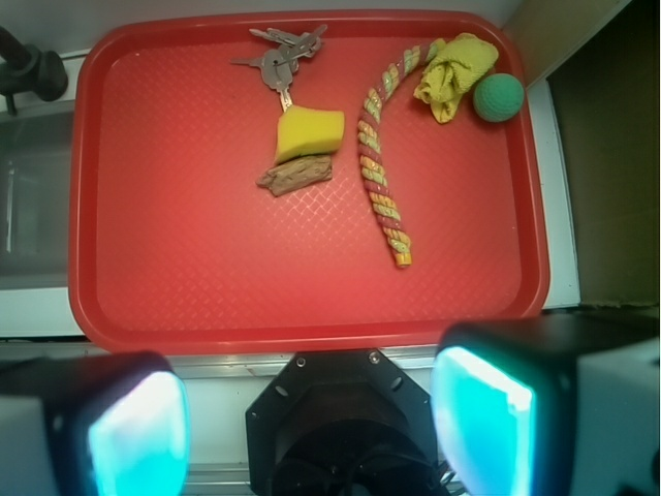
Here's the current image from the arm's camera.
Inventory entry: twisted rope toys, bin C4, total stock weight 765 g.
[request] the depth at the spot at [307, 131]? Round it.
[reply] It's roughly 28 centimeters from the lens.
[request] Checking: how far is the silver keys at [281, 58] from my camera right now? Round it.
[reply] 31 centimeters or so.
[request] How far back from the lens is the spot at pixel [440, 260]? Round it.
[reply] About 30 centimeters.
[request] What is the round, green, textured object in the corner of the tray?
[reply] It looks like a small green ball with a dimpled surface.
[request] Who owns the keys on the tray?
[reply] I can't tell from the photo.
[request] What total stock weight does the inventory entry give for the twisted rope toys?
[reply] 765 g.
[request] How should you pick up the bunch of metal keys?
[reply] Grip several of the keys together near where they join, so that none slip out as you lift.
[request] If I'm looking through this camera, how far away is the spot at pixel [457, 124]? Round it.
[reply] Roughly 32 centimeters from the viewpoint.
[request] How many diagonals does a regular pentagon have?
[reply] A regular pentagon has five diagonals.
